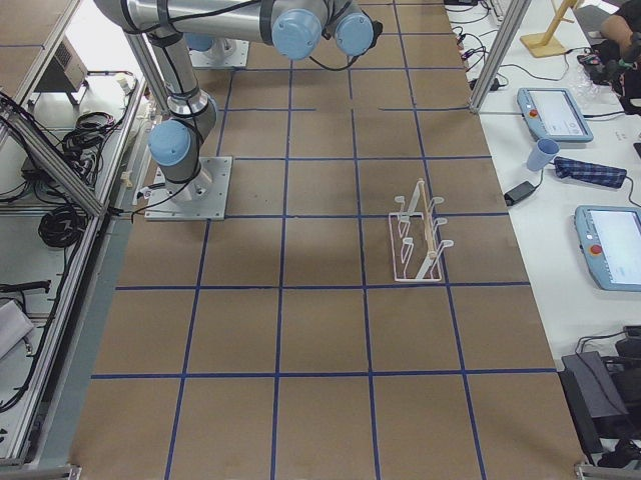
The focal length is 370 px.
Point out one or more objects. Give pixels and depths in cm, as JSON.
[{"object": "blue cup on desk", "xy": [546, 149], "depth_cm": 131.1}, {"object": "white wire cup rack", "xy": [416, 251], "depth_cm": 111.4}, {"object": "wooden stand", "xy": [544, 44], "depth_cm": 170.7}, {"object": "black power adapter", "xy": [514, 195], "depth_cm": 128.5}, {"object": "aluminium frame post", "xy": [510, 27], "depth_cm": 112.2}, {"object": "blue plaid folded umbrella", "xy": [565, 167], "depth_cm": 132.9}]
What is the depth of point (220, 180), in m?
1.24
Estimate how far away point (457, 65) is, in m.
1.56
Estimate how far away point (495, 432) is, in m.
0.88
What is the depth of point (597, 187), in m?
1.32
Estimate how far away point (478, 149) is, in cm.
131.4
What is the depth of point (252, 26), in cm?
64.0
